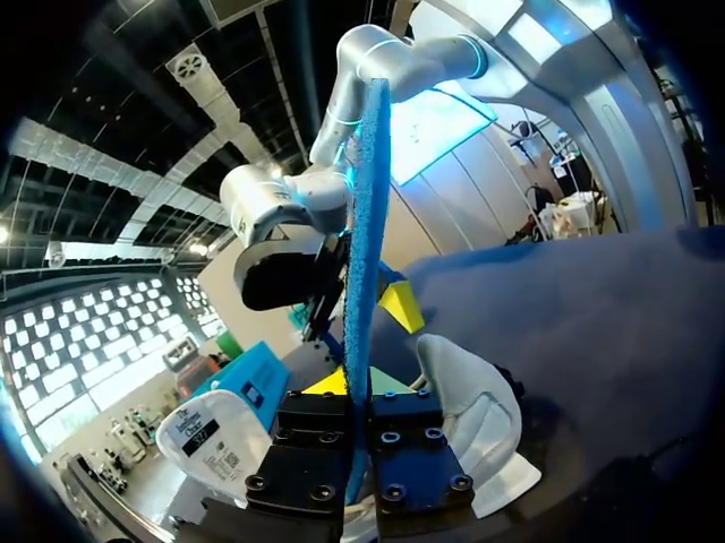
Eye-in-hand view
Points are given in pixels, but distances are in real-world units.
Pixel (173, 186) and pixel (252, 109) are 2.53 metres apart.
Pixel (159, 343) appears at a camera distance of 4.53 metres.
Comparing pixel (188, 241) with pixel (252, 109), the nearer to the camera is pixel (252, 109).
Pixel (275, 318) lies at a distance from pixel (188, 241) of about 5.68 metres.
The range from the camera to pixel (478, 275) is 0.45 metres.
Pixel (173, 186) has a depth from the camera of 4.04 metres.
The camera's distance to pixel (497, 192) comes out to 2.17 metres.
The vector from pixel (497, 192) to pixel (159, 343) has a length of 7.74 metres.
